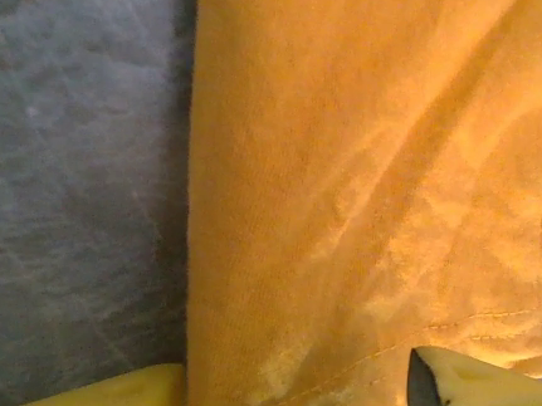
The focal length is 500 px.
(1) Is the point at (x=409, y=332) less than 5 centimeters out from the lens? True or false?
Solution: False.
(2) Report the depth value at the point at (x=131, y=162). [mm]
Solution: Somewhere near 83 millimeters.
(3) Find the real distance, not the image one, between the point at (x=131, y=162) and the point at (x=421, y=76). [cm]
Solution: Around 5.7 centimeters.
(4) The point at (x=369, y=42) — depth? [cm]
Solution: 8.8 centimeters or so.
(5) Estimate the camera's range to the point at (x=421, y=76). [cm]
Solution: 9.5 centimeters, roughly.
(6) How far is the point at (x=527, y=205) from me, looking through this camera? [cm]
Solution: Maybe 11.9 centimeters.
